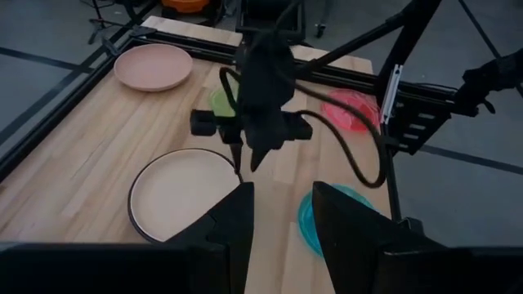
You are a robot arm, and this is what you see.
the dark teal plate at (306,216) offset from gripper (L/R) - 2.7 in right
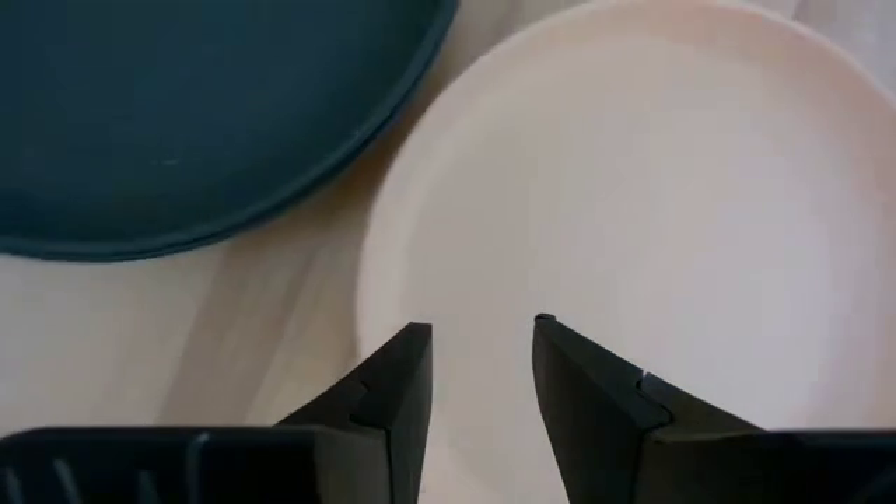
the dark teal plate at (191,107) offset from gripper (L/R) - 3.6 in left
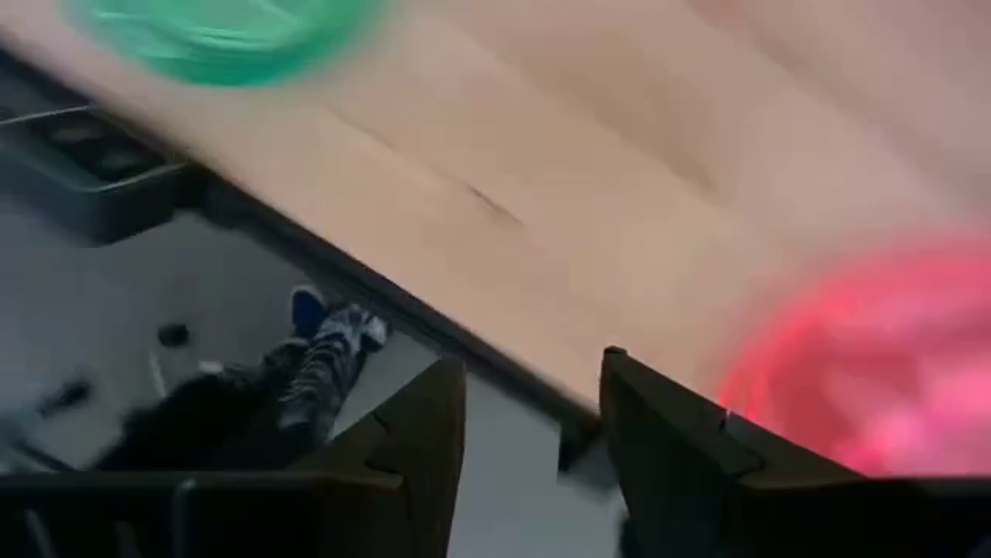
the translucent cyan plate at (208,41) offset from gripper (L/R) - 5.0 in left
